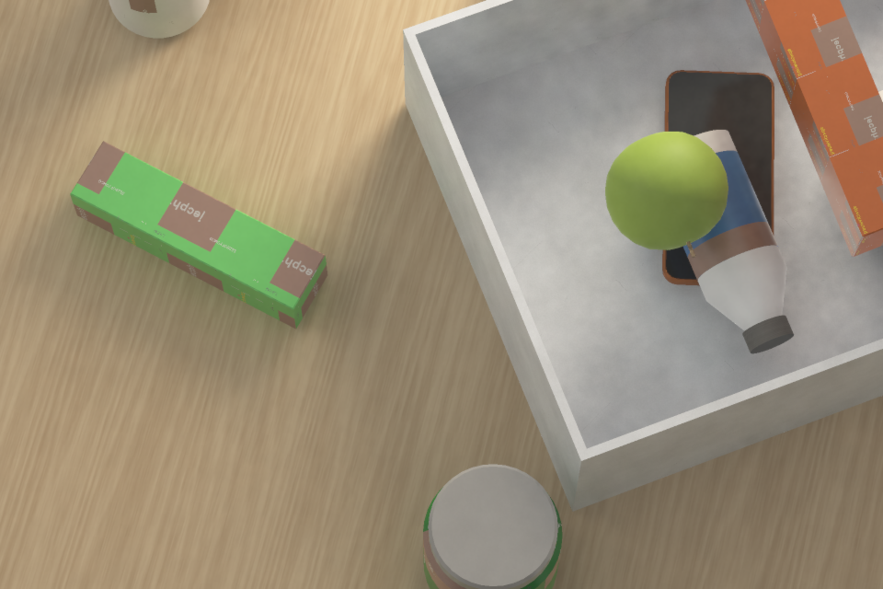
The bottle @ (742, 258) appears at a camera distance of 1.83 meters.
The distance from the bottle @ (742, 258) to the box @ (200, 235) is 0.35 meters.
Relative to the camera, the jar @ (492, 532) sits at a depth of 1.74 meters.
